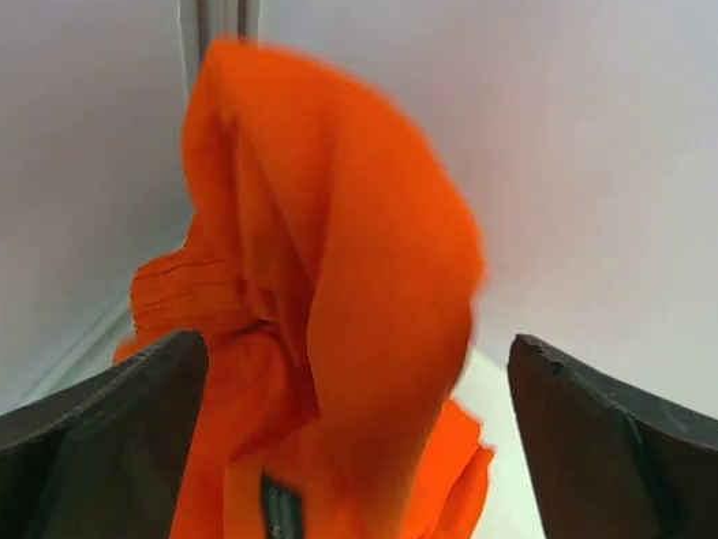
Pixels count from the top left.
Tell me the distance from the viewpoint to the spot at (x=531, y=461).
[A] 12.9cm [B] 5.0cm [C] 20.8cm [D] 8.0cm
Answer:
A
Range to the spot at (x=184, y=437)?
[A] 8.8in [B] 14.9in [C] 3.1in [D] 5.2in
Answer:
D
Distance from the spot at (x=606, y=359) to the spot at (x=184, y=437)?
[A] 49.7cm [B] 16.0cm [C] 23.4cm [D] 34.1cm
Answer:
D
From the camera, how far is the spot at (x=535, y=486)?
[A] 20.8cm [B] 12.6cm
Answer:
B
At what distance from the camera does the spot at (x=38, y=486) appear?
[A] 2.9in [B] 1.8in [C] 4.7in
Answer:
A
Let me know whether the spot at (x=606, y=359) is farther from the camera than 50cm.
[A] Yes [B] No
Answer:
B
